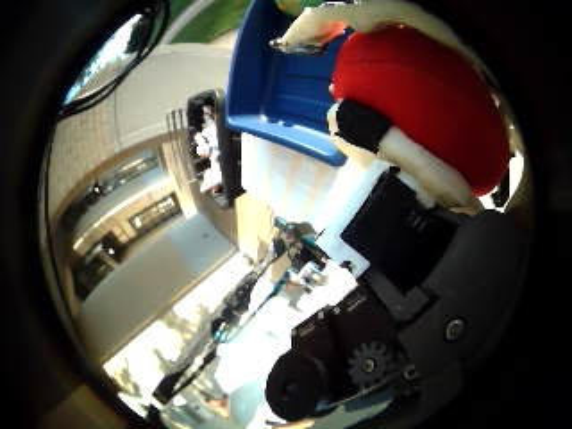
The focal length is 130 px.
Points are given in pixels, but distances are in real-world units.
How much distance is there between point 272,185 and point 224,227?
321.3 centimetres

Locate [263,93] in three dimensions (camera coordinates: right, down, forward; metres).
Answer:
(-0.049, -0.261, 0.240)

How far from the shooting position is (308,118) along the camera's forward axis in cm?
23.0

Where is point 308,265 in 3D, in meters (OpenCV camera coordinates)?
(0.104, 0.252, 0.597)

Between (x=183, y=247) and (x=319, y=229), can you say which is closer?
(x=319, y=229)

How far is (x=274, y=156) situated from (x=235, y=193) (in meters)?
0.404

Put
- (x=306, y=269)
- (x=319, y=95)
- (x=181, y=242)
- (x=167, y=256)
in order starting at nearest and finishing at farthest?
(x=319, y=95), (x=306, y=269), (x=167, y=256), (x=181, y=242)

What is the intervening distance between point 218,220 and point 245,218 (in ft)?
4.469

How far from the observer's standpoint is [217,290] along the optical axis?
2.518m

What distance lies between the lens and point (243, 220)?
7.698 feet

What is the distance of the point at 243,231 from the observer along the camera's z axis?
2.553 m

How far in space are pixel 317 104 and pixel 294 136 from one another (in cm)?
9.6

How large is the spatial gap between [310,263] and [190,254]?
350.4 centimetres

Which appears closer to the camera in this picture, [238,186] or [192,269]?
[238,186]

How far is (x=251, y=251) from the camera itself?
9.288 feet

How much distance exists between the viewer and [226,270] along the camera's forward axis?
9.516ft

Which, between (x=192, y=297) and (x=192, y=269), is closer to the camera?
(x=192, y=297)

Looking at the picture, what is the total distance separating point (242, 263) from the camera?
3.132 m

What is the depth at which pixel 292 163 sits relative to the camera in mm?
305

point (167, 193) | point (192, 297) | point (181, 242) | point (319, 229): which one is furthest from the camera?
point (167, 193)

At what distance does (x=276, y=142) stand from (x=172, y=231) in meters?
4.496

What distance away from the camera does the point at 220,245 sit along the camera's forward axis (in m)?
3.295

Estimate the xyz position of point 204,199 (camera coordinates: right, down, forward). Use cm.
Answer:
(-207.5, -29.6, 315.4)
